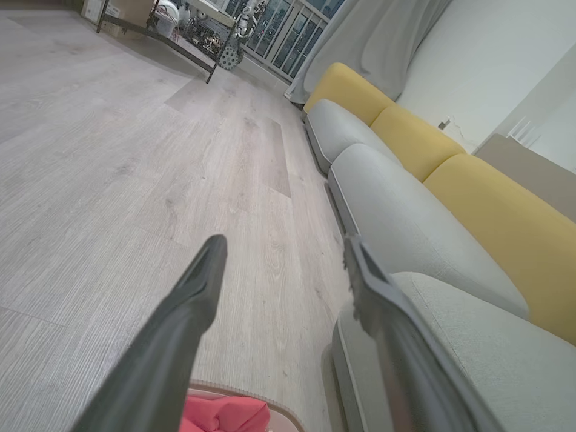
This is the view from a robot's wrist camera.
I need to know which of the spot at pixel (x=93, y=97) and the spot at pixel (x=410, y=262) is farther from the camera. The spot at pixel (x=93, y=97)
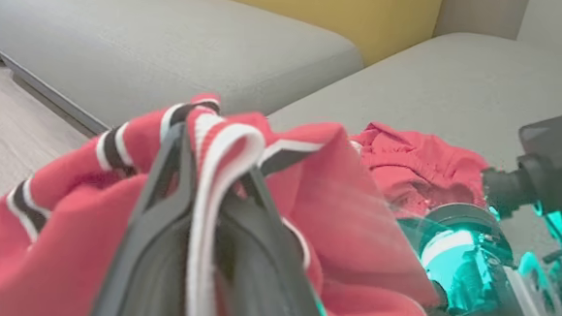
I need to know which of the spot at pixel (x=363, y=13) and the spot at pixel (x=176, y=75) is farther from the camera. The spot at pixel (x=363, y=13)
